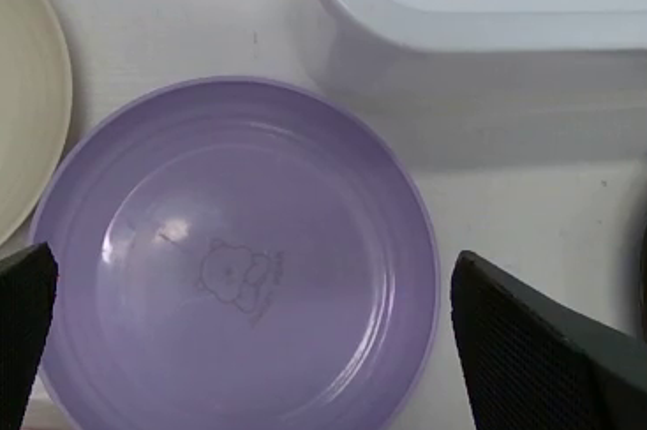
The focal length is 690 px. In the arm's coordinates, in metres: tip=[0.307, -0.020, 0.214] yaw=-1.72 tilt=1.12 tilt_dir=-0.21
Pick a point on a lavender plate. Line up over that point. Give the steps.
Lavender plate: pixel (237, 233)
Going straight down, the gripper lands at: (215, 305)
Gap right in the picture ~ 0.010 m
Gap up in the picture ~ 0.037 m
Picture right, in the arm's axes = (cos(yaw), sin(yaw)) = (cos(-1.72), sin(-1.72)) = (-0.149, -0.989)
Picture up, in the arm's axes = (-sin(yaw), cos(yaw)) = (0.989, -0.149)
Move = gap right * picture right + gap up * picture up = 0.010 * (-0.149, -0.989) + 0.037 * (0.989, -0.149) = (0.035, -0.015) m
Goal = tip + move = (0.307, -0.020) + (0.035, -0.015) = (0.342, -0.035) m
Distance to move = sqrt(0.035**2 + (-0.015)**2) = 0.038 m
Lined up before the move (within 0.02 m)? 0.038 >= 0.02, so no
